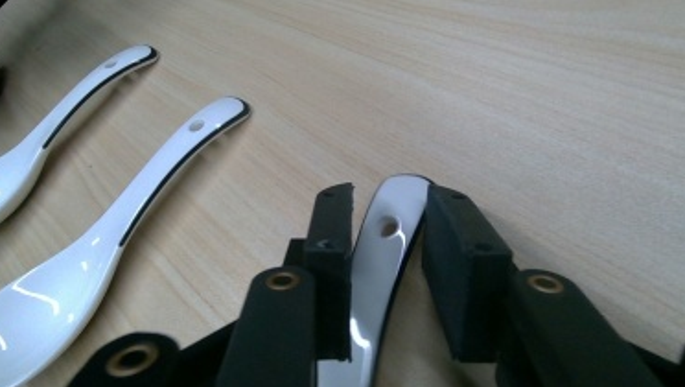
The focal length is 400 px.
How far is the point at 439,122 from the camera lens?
0.416ft

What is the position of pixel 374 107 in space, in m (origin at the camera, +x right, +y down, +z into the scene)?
(0.011, -0.030, 0.138)

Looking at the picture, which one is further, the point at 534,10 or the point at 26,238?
the point at 26,238

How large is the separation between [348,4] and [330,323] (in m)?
0.137

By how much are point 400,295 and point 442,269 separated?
0.032 metres

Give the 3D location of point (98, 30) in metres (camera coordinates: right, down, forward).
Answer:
(-0.144, -0.097, 0.237)

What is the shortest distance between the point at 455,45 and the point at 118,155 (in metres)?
0.149

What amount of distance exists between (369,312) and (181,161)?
0.293 feet

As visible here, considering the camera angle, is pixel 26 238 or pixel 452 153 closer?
pixel 452 153

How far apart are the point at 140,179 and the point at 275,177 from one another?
0.167 ft

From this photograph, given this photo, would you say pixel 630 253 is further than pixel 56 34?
No

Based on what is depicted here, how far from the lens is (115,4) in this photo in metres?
0.242

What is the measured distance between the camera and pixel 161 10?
0.219m

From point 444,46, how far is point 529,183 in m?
0.058

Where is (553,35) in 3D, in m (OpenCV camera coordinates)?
(0.067, -0.050, 0.124)

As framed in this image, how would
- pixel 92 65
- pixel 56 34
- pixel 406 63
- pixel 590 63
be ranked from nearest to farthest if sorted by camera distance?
pixel 590 63 → pixel 406 63 → pixel 92 65 → pixel 56 34

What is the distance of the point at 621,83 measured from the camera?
110 mm

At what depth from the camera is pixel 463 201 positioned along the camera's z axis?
0.085m

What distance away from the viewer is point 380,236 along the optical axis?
10.3 cm

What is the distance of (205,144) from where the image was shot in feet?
0.492

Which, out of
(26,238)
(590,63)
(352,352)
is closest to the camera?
(352,352)

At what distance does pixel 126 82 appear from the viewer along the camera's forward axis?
20.1 cm

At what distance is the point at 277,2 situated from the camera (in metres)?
0.183
